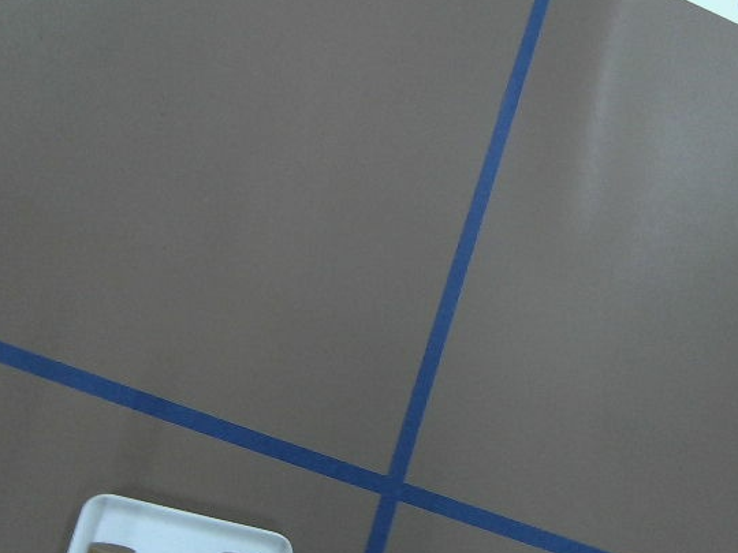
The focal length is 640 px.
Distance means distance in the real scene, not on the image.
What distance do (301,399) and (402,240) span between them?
0.11 m

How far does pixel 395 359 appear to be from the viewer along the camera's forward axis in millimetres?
366

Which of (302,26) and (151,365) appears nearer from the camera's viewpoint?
(151,365)

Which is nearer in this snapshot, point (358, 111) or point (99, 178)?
point (99, 178)

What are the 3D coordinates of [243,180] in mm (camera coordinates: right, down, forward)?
(-73, -56, 375)

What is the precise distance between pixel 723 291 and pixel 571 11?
219 mm

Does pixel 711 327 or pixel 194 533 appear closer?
pixel 194 533

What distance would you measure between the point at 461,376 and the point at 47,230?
0.24 meters

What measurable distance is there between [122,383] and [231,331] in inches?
2.44

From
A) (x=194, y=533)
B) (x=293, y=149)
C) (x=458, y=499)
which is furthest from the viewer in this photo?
(x=293, y=149)

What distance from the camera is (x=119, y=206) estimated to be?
359 millimetres

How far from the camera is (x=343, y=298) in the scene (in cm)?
36.9

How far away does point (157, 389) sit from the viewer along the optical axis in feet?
1.12

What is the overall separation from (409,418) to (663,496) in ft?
0.53

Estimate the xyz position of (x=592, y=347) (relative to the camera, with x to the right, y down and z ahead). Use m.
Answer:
(0.138, 0.044, 0.389)

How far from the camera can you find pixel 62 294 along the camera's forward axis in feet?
1.13

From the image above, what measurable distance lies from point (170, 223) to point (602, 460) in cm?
28.7

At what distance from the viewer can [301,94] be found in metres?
0.40

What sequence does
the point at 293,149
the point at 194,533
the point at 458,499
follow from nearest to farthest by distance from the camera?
the point at 194,533 < the point at 458,499 < the point at 293,149

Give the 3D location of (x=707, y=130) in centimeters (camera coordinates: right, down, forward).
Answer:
(23.8, -10.3, 44.2)

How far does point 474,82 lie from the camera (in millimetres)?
418

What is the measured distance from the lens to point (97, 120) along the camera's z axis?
36.9 cm

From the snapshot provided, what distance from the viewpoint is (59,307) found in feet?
1.12
